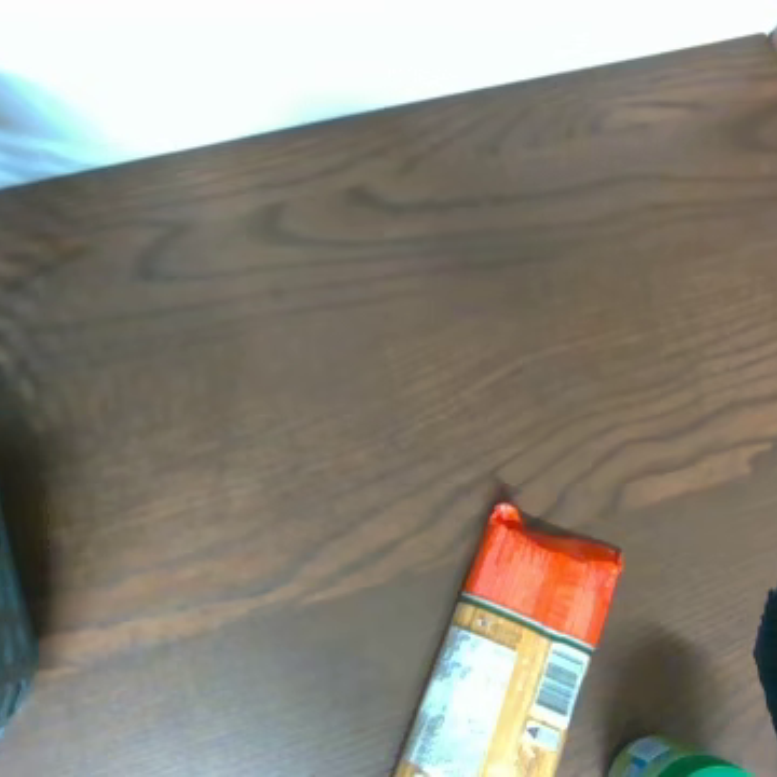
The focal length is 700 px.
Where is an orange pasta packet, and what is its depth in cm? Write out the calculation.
Location: (493, 721)
Edges: (445, 637), (580, 688)
Span in pixels = sqrt((580 - 445)**2 + (688 - 637)**2) = 144 px
Real span ~ 8.5 cm
Depth = focal length * real span / span in pixels = 700 * 8.5 / 144 = 41.3 cm
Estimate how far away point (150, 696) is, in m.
0.43
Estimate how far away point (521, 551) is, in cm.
43.5
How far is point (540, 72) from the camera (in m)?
0.57
